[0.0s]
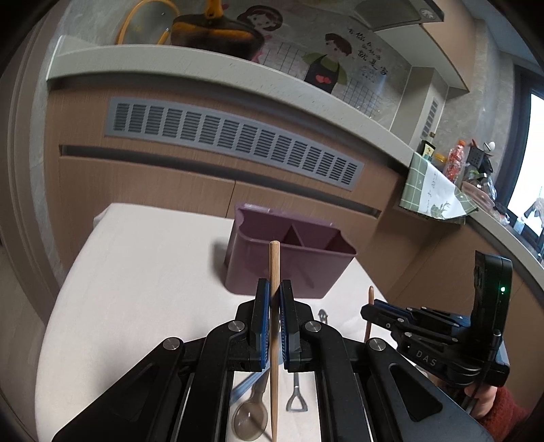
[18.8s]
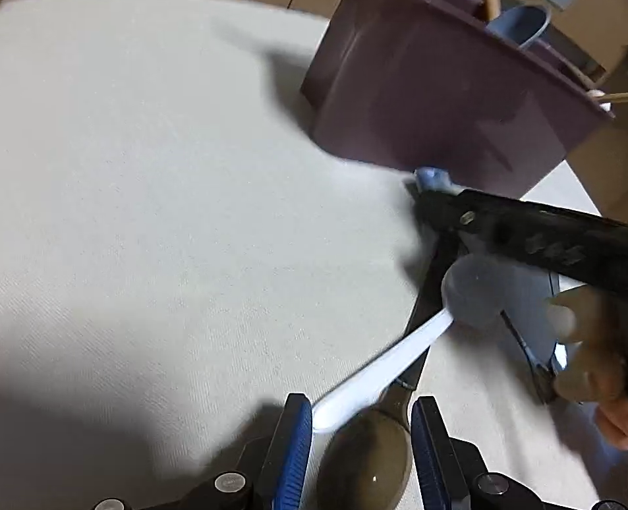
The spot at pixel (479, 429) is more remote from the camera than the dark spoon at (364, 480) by 4 cm.
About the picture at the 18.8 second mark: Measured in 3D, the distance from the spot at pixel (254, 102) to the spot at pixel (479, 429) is 21 cm.
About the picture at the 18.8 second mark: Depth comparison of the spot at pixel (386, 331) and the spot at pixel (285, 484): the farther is the spot at pixel (386, 331).
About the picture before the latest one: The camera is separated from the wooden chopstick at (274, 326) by 11 cm.
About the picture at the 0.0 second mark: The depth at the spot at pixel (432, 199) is 55 cm.
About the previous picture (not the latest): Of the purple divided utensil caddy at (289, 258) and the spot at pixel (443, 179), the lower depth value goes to the purple divided utensil caddy at (289, 258).
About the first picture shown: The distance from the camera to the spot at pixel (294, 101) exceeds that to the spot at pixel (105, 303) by 15 cm.
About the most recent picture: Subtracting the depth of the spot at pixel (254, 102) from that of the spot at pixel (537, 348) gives -4 cm.
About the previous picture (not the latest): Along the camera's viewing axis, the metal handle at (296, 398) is 18 cm out.
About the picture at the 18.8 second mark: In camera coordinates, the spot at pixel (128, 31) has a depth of 23 cm.
